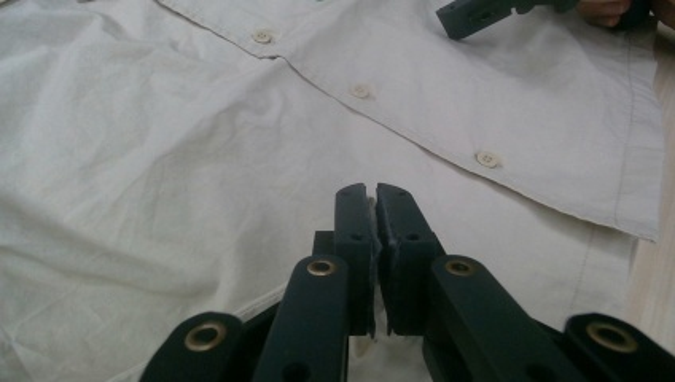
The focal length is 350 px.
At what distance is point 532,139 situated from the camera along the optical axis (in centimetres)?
18.9

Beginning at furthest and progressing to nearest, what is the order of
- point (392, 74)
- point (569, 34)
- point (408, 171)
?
point (569, 34)
point (392, 74)
point (408, 171)

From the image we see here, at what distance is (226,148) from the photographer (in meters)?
0.16

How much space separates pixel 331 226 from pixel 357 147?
45mm

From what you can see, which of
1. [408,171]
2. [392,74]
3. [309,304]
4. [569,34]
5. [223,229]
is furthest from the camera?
[569,34]

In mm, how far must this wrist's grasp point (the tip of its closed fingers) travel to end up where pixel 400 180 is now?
60

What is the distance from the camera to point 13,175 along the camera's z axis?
0.15 meters

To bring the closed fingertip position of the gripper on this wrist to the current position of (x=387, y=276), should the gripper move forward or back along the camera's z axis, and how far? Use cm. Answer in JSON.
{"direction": "back", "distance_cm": 3.1}

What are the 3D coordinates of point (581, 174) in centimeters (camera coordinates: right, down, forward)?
(12.7, -0.9, 17.8)

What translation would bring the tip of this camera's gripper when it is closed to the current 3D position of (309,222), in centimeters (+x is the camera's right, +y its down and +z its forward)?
(-2.2, 0.6, 4.0)

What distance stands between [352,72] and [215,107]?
0.08 meters

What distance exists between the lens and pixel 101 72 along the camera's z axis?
0.19 meters

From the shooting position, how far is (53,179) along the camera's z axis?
155 millimetres

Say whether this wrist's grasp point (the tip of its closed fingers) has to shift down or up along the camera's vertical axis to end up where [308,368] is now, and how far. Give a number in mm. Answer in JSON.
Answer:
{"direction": "down", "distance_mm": 18}

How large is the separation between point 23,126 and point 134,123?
0.168 feet

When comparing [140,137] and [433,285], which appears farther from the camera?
[140,137]

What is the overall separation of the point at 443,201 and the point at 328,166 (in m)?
0.06

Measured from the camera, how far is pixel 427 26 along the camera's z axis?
0.23 metres

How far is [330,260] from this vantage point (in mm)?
76

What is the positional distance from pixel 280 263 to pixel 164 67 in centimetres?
13.3

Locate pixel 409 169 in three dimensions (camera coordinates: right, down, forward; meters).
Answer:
(0.036, -0.011, 0.172)

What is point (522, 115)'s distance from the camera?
198 mm

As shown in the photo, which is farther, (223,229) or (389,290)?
(223,229)

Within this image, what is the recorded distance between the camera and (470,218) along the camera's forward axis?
0.16 meters

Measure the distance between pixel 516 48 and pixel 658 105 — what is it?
0.292ft

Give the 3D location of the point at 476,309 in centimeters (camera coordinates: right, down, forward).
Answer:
(2.4, 2.1, 6.1)
